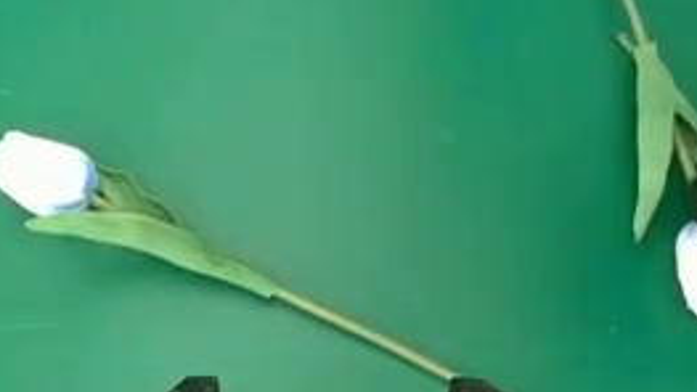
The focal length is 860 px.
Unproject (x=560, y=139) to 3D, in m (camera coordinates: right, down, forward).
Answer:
(0.102, -0.027, 0.435)

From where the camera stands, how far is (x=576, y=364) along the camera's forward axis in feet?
1.27

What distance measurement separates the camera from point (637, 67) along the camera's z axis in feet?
1.43

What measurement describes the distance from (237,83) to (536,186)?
0.15 metres

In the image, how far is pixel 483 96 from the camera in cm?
44.2

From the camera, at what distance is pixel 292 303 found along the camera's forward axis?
1.265ft

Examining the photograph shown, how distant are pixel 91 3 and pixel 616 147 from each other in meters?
0.28

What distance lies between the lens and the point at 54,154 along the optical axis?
1.237 feet

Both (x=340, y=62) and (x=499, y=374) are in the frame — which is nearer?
(x=499, y=374)

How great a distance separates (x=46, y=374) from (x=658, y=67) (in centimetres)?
32.1

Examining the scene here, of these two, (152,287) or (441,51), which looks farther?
(441,51)

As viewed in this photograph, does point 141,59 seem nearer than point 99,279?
No

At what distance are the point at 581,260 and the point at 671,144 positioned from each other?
6.8cm

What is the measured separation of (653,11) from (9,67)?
0.33m

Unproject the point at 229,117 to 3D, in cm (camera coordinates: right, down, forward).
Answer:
(-6.0, -3.8, 42.6)

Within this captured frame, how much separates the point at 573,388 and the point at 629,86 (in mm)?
160

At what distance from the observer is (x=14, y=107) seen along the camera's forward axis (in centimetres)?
41.9

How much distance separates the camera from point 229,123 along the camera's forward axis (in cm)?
42.5

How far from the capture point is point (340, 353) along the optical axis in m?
0.38

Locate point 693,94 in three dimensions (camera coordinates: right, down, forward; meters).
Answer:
(0.170, -0.049, 0.453)

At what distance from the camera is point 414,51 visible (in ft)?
1.48
